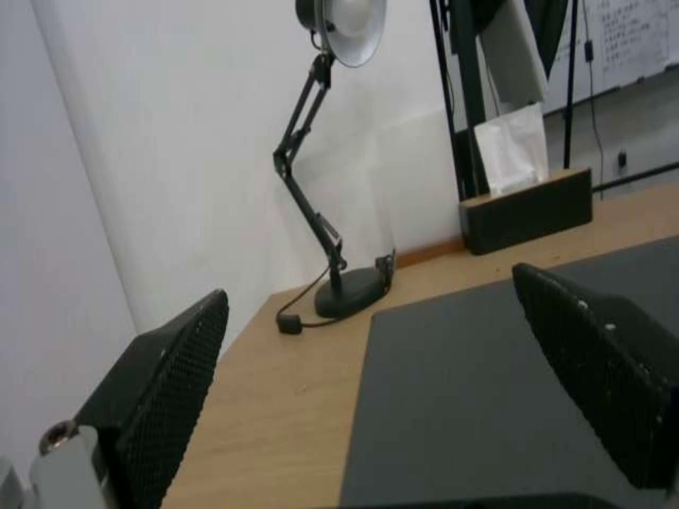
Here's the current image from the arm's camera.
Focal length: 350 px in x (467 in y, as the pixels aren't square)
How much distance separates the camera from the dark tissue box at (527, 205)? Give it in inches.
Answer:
About 26.1 in.
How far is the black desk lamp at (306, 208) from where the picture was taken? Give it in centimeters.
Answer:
About 73.3 cm.
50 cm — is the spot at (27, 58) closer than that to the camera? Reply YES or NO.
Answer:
NO.
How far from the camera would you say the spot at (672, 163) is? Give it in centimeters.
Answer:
About 231.8 cm.
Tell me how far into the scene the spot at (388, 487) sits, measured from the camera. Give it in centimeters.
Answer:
About 29.9 cm.
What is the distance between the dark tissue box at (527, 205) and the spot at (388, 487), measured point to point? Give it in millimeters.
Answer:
About 536 mm.
